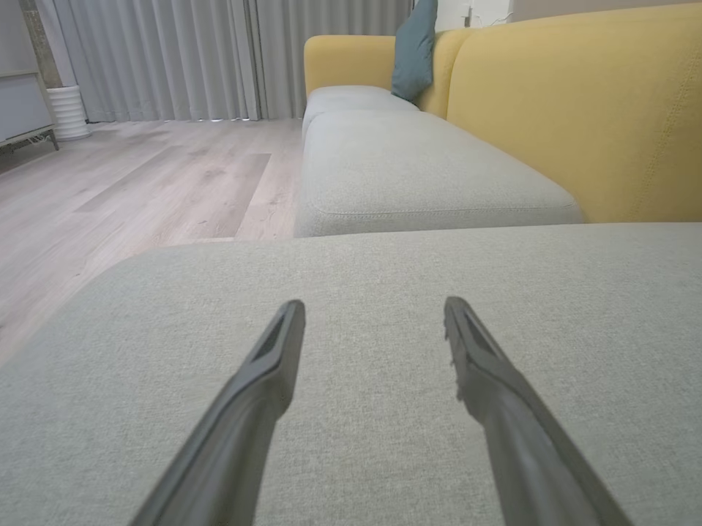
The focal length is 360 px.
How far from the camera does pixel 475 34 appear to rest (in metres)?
1.37

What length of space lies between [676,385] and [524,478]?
0.27m

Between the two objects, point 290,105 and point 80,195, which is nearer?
point 80,195

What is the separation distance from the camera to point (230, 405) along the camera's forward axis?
6.8 centimetres

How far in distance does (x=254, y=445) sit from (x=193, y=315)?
11.26 inches

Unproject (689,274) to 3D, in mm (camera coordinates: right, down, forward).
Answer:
(354, 11, 343)

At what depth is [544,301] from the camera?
0.31 meters

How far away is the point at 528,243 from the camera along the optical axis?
1.398 ft

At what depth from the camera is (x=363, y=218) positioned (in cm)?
63.4

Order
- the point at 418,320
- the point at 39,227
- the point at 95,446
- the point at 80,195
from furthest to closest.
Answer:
the point at 80,195 → the point at 39,227 → the point at 418,320 → the point at 95,446

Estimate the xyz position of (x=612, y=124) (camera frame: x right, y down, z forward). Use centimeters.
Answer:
(49.4, -26.5, 64.7)

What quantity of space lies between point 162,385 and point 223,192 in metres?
1.60

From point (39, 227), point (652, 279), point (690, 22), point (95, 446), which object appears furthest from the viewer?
point (39, 227)

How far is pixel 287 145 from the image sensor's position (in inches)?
100.62

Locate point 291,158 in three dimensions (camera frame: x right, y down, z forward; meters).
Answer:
(-0.363, -0.647, 2.269)

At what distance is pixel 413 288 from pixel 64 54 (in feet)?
13.42

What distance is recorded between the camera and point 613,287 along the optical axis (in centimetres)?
32.7

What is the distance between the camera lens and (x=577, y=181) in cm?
74.2

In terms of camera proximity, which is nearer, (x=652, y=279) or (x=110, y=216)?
(x=652, y=279)

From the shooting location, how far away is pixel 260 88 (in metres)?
3.42

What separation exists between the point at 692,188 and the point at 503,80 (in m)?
0.65

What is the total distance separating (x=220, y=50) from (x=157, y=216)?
245.2 cm

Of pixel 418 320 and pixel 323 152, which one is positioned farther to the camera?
pixel 323 152
